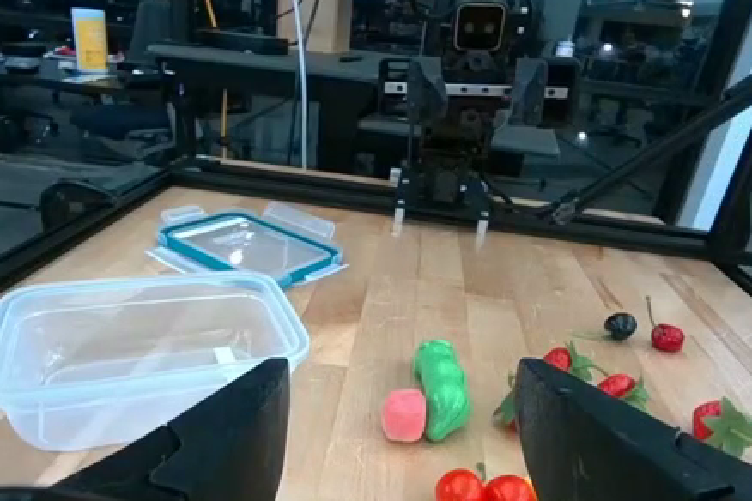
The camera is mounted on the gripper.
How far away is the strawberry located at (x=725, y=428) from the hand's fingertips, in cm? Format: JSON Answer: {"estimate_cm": 33.4}
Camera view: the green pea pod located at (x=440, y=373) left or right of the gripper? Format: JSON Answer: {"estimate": "right"}
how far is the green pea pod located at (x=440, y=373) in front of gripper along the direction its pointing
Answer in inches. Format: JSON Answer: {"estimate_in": 8.8}
